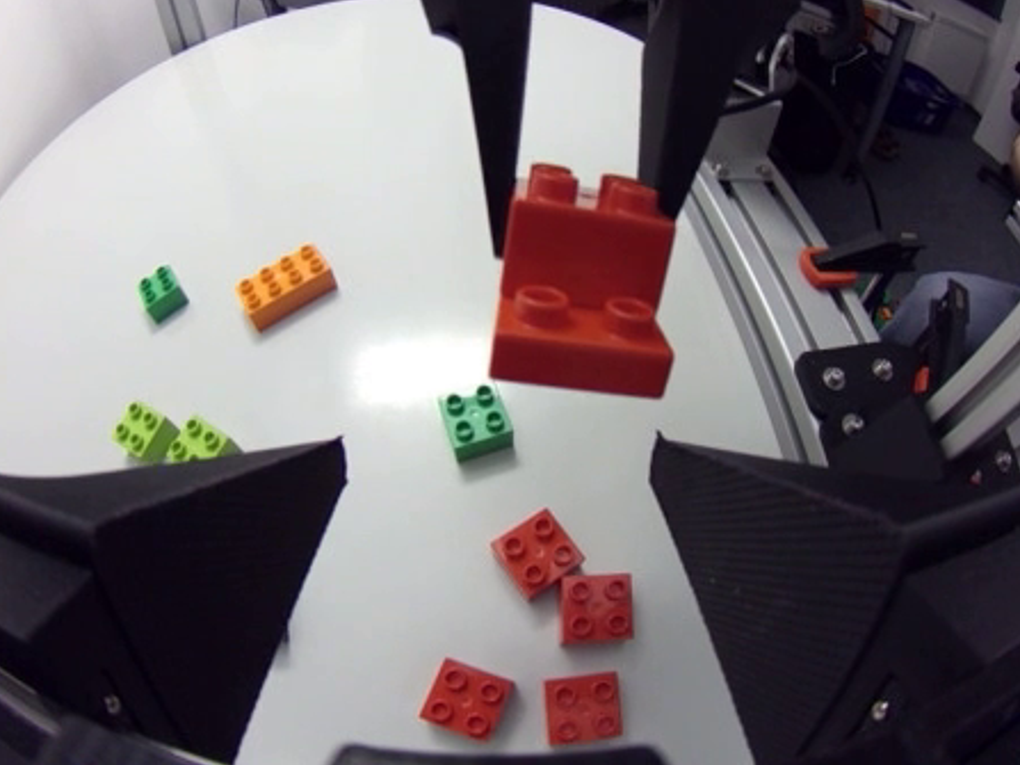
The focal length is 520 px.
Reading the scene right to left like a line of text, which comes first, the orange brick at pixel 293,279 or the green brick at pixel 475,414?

the green brick

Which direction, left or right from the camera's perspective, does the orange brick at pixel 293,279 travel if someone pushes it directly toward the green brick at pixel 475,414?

right

